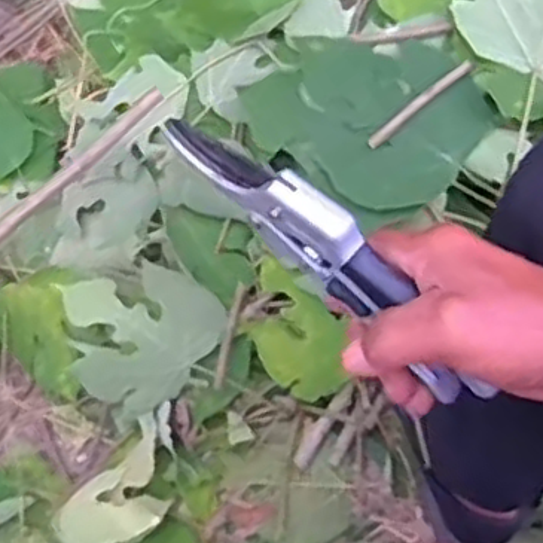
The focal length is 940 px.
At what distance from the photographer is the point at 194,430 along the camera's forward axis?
82.8 centimetres

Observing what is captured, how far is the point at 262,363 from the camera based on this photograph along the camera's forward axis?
0.839m

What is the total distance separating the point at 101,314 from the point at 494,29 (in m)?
0.409

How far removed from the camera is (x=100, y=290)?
2.649 feet

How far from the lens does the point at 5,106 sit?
2.842ft

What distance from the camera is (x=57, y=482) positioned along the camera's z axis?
0.838m

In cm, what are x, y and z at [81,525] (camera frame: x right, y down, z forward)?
(-16.2, 21.5, 79.9)

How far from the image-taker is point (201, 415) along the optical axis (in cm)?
82.9

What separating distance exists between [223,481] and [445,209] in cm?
31.0

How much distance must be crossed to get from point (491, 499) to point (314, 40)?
1.304ft

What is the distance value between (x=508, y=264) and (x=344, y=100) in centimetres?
37.0

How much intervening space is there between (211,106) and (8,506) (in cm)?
37.9

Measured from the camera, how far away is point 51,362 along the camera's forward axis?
845 mm

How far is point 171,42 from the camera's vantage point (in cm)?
81.2

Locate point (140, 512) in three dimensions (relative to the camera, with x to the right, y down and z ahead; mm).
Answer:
(-110, 202, 793)

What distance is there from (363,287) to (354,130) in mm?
342

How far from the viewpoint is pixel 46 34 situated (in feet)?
2.993

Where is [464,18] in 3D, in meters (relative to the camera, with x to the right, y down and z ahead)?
(0.162, -0.213, 0.783)
